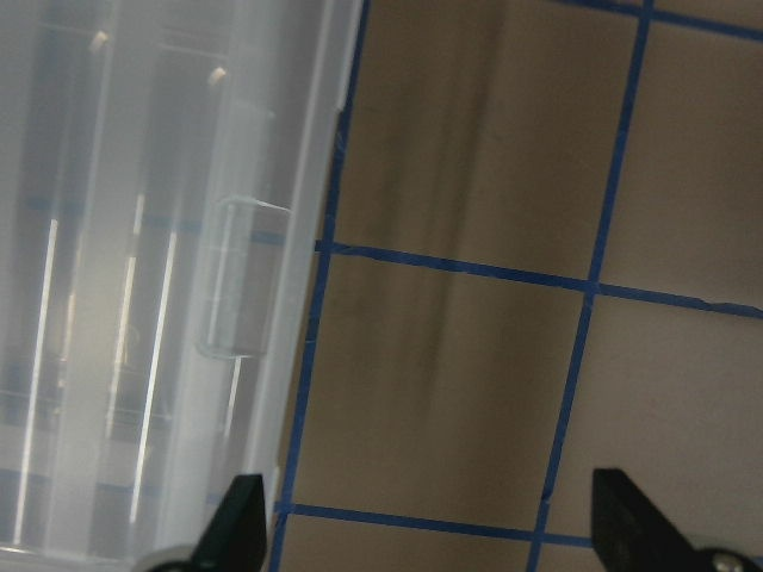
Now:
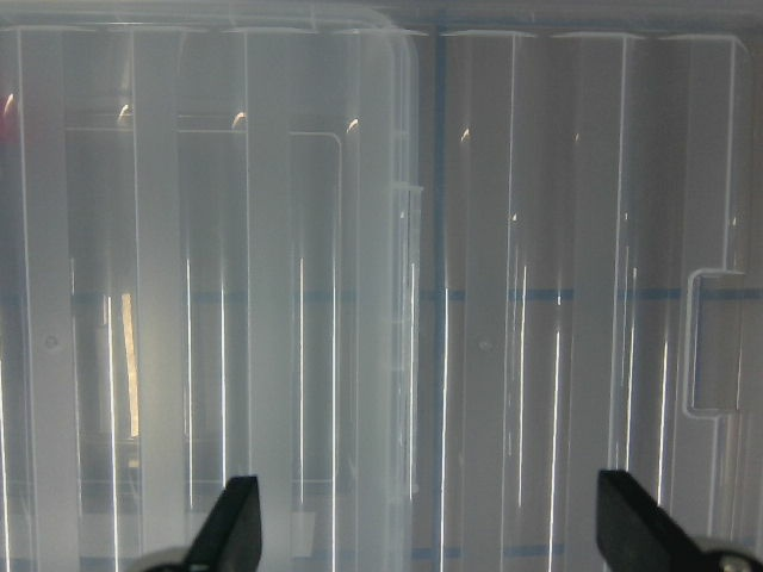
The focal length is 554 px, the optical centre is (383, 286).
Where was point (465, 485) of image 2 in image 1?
[327, 444]
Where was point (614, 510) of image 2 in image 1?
on the gripper
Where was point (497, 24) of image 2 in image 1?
out of view
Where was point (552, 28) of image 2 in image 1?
out of view
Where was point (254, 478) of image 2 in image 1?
on the gripper
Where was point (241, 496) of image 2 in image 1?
on the gripper
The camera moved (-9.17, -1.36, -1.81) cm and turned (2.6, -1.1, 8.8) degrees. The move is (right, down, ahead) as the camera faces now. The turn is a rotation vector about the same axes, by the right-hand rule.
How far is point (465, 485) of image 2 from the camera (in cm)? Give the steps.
Match in image 1: (327, 444)
Lens distortion: small
With the camera's turn undone = (327, 444) rotated by (-2.6, 1.1, -8.8) degrees = (364, 477)
Shift in x = 364 - 465 = -101 px
Pixels from centre = 364 - 383 = -19 px
Depth = (focal length · move right - pixels from centre · move ahead) / shift = (554 · (-9.17) - (-19) · (-1.81)) / (-101) = (-5080.18 - 34.39) / (-101) = -5114.57 / (-101) = 50.6 cm
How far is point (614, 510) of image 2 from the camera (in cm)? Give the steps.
Match in image 1: it moves with the camera, so can't triangulate
Estimated depth ≈ 13.4 cm
